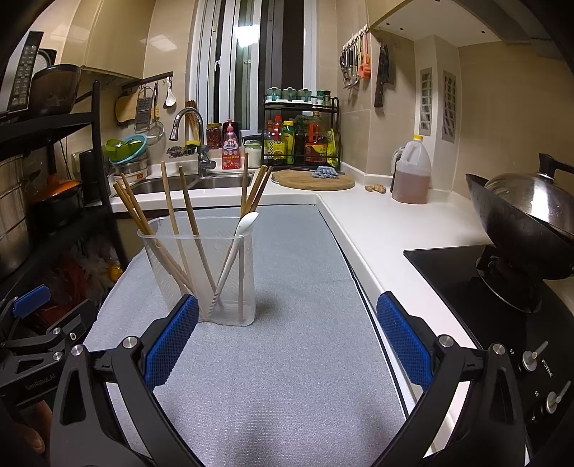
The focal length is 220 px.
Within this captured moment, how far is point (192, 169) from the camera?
46.31 inches

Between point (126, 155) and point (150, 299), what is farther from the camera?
point (126, 155)

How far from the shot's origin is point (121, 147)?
84.5cm

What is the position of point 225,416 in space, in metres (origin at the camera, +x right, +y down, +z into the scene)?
(-0.068, 0.202, 0.175)

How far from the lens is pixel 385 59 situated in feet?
1.930

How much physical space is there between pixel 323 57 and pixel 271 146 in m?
0.663

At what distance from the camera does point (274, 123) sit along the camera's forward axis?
1.018 meters

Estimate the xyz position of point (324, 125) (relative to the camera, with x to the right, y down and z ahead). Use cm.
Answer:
(20.0, -58.4, 106.0)

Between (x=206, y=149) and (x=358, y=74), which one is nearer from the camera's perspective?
(x=358, y=74)

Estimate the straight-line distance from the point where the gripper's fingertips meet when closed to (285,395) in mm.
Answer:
169

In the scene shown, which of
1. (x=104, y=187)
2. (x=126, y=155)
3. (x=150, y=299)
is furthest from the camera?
(x=126, y=155)

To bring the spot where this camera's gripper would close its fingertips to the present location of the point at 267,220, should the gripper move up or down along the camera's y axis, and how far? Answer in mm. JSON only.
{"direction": "up", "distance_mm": 79}

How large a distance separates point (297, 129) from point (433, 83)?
0.733 metres

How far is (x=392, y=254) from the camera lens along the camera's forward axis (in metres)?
0.387

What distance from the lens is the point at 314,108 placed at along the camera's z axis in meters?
1.016

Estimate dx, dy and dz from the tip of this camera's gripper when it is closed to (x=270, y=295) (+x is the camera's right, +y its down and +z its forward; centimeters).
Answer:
(-2.9, 6.7, 23.7)

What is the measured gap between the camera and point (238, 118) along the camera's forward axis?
119.3 centimetres

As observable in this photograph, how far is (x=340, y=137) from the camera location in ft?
3.456

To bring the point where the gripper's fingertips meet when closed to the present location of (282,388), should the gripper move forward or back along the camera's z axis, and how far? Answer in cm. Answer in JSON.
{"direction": "forward", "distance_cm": 8.7}

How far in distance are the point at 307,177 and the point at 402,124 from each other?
0.468 metres

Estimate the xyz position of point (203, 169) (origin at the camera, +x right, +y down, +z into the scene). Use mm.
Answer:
(-436, -346, 1066)

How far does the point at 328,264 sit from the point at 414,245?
0.647 ft

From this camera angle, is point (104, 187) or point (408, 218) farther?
point (104, 187)

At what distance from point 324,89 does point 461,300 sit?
1239mm

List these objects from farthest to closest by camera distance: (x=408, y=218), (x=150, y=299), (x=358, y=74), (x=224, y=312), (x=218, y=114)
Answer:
(x=218, y=114), (x=358, y=74), (x=408, y=218), (x=150, y=299), (x=224, y=312)

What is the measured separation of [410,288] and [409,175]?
50.8cm

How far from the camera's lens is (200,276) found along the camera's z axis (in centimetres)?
27.2
